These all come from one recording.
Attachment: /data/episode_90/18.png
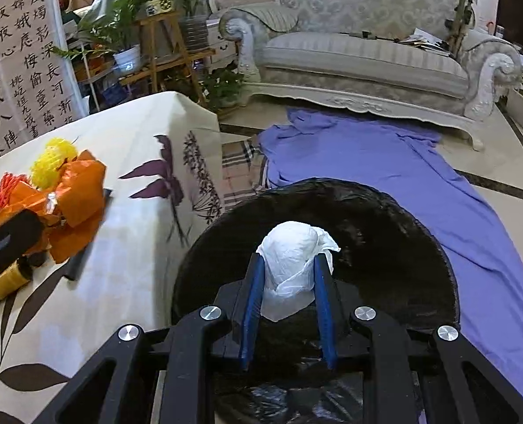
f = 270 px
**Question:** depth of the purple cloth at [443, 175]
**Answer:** 109.3 cm

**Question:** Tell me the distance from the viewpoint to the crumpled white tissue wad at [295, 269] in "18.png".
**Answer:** 11.0 cm

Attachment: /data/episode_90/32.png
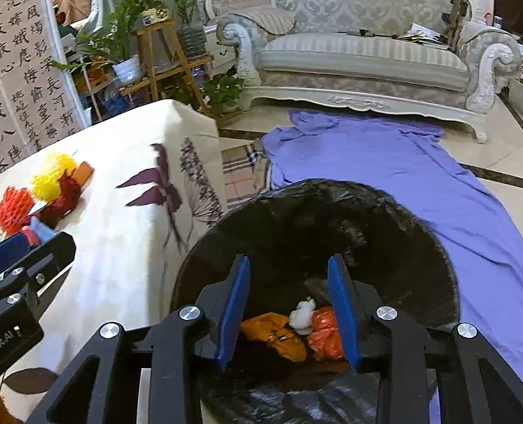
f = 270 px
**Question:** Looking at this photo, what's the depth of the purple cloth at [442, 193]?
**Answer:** 97.9 cm

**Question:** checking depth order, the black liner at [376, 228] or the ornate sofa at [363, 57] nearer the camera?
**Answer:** the black liner

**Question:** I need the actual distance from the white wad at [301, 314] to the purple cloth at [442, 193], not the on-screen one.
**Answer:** 98.2 cm

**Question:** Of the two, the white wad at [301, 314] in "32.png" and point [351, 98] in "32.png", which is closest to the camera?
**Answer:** the white wad at [301, 314] in "32.png"

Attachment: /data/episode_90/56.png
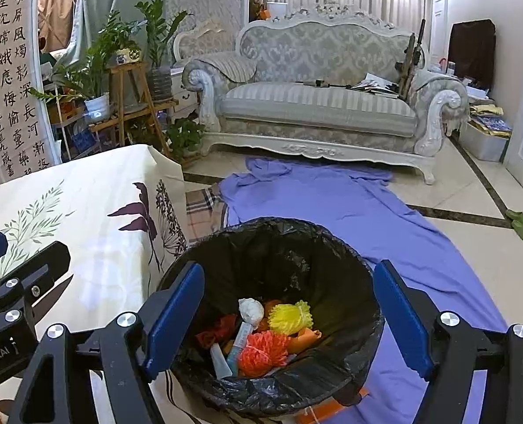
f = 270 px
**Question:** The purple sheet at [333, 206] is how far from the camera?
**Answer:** 136.1 cm

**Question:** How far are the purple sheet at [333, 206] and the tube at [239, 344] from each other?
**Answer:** 109.8 cm

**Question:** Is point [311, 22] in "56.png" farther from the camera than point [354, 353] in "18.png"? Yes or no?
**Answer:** yes

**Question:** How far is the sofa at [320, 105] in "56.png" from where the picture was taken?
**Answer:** 149.1 cm

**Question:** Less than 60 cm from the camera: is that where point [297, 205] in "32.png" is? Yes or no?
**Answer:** yes

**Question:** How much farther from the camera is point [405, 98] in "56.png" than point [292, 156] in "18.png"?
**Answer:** 21.6 cm

